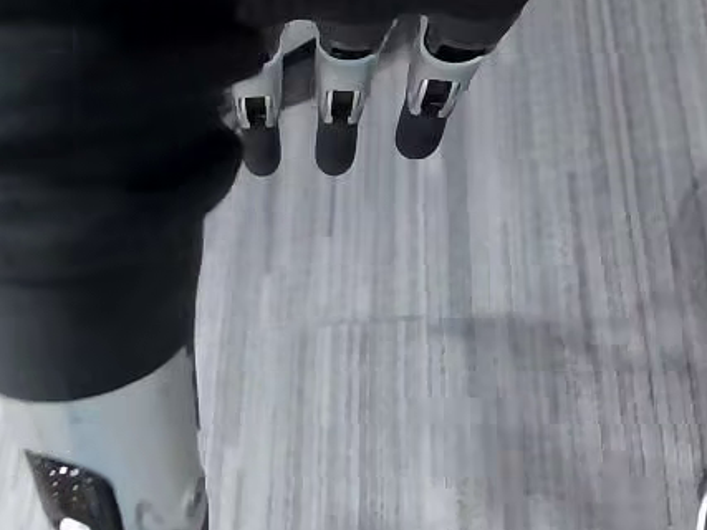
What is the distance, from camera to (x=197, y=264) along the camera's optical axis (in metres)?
0.064

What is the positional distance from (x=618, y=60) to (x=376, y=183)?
0.314 metres

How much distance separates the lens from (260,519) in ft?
2.236

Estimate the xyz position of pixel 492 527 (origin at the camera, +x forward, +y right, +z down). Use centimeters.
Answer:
(54.6, 13.9, 27.0)

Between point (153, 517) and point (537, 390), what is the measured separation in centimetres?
56.0

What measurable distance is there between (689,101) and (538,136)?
0.467 ft

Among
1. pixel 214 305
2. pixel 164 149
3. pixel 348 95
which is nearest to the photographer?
pixel 164 149

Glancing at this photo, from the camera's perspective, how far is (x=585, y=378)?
0.549 metres

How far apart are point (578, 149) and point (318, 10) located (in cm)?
61.3

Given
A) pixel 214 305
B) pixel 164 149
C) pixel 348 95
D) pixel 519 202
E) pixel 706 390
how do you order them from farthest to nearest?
pixel 214 305
pixel 519 202
pixel 706 390
pixel 348 95
pixel 164 149

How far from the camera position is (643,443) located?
0.511 metres

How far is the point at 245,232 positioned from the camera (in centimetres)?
86.1

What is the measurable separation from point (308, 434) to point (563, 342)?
33.7 cm

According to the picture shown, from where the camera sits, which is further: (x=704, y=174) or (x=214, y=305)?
(x=214, y=305)

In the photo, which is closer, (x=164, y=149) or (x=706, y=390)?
(x=164, y=149)

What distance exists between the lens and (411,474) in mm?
601

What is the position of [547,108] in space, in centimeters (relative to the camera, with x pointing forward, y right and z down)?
(65.0, 22.9, -18.9)

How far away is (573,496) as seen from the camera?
0.523 metres

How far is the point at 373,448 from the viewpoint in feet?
2.078

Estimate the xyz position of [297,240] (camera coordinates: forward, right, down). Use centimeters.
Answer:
(79.3, -9.1, -3.8)

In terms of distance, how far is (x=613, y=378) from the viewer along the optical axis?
1.767ft

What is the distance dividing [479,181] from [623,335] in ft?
0.781

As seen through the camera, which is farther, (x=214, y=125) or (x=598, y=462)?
(x=598, y=462)
